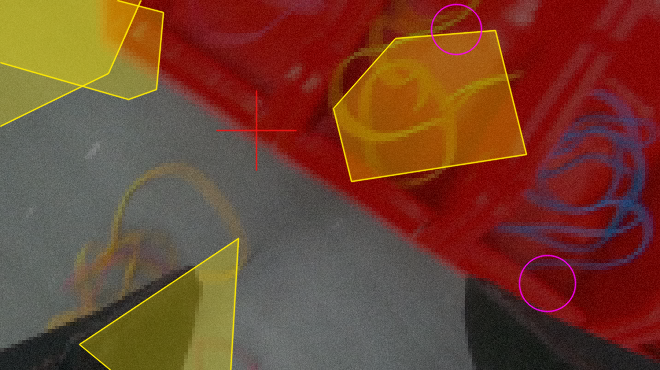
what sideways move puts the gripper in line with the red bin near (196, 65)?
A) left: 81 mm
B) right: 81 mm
A
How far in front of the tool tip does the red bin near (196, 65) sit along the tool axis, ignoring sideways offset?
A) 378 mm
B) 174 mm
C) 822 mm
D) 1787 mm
B
